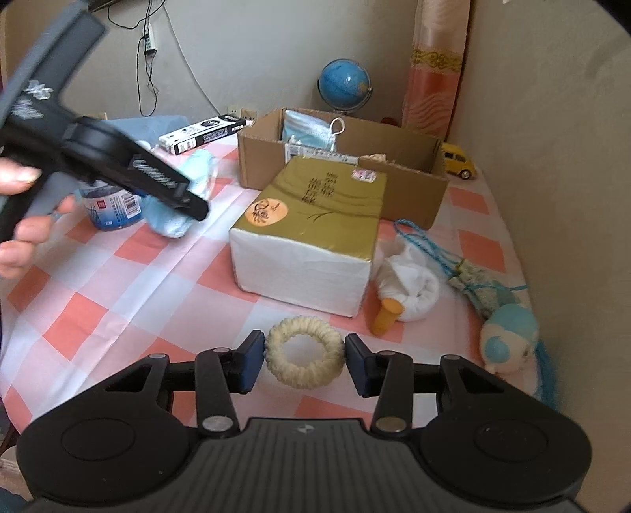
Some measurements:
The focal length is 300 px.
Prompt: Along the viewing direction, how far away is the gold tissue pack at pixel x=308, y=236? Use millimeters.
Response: 183 mm

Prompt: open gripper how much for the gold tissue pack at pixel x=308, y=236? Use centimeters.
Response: 9.1 cm

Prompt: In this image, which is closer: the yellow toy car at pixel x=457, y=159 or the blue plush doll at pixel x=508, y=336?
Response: the blue plush doll

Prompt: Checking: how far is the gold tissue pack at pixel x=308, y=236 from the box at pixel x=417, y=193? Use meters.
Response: 0.148 m

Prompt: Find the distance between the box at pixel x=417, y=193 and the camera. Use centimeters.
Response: 26.8 cm

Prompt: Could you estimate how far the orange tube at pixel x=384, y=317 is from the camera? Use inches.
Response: 7.4 in

